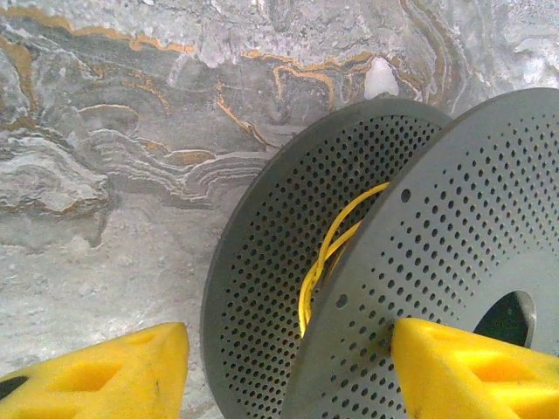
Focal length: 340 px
> Is the spot at pixel x=141, y=159 or is the spot at pixel x=438, y=253 the farther one from the camera?
The spot at pixel x=141, y=159, it's more distant.
> What's the z-distance of the spot at pixel x=487, y=235 from the camera?
The camera is 3.9 inches from the spot at pixel x=487, y=235.
> Depth reading at the spot at pixel x=323, y=323?
About 3.0 inches from the camera.
